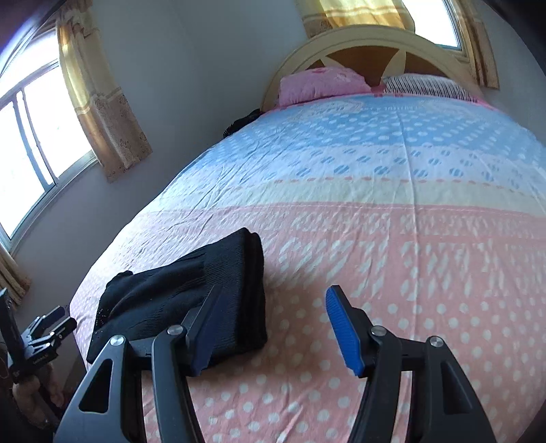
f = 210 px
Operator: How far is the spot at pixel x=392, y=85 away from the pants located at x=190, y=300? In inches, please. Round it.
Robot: 57 in
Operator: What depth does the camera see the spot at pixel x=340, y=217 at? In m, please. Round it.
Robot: 0.27 m
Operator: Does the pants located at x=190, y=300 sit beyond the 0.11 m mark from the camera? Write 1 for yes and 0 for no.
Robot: 1
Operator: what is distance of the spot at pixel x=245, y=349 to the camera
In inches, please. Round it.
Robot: 6 in
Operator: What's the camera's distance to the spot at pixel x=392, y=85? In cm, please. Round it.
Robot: 90 cm
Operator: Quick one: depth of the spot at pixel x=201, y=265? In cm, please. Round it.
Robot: 22 cm
